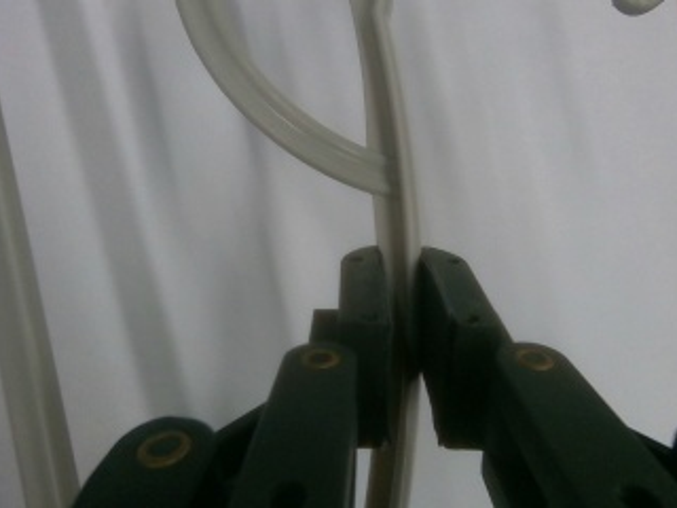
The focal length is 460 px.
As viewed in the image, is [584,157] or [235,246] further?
[584,157]

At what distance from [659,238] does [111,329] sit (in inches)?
10.12

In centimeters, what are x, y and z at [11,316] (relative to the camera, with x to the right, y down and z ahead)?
(-8.5, 1.6, 12.3)

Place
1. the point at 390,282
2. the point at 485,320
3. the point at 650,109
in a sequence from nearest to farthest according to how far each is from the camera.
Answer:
1. the point at 485,320
2. the point at 390,282
3. the point at 650,109

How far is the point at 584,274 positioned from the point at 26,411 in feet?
0.722

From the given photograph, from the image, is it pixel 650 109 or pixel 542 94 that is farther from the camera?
pixel 650 109

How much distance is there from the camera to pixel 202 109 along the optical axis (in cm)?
16.2

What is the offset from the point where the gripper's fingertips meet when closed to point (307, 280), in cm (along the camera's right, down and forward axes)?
(-2.4, 0.1, 5.6)

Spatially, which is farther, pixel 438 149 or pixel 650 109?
pixel 650 109

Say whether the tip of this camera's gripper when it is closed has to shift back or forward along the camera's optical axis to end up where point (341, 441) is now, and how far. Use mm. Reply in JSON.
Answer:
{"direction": "back", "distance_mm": 57}

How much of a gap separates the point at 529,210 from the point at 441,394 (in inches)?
5.92

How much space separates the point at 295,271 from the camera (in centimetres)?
16.7

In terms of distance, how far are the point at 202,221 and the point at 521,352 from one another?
118mm

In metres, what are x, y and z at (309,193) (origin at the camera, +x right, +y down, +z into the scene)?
(-0.010, -0.022, 0.171)

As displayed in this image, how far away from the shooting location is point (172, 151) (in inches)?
6.19

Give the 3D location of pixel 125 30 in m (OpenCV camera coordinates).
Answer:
(-0.071, -0.075, 0.156)

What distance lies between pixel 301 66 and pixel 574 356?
0.172 m

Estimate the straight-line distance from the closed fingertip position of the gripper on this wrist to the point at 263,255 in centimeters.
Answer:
6.6

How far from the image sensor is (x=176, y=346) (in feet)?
0.496

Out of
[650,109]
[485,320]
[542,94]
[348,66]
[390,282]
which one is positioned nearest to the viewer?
[485,320]

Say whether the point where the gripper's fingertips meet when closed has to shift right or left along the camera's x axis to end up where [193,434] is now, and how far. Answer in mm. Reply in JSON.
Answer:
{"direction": "left", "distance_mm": 32}

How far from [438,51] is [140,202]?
0.450 feet

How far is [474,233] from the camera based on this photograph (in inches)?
7.65

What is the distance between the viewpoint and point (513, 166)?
20.5cm

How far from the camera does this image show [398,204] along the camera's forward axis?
0.099 metres

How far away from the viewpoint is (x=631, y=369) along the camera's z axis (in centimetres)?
21.6

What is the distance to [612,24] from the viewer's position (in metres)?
0.238
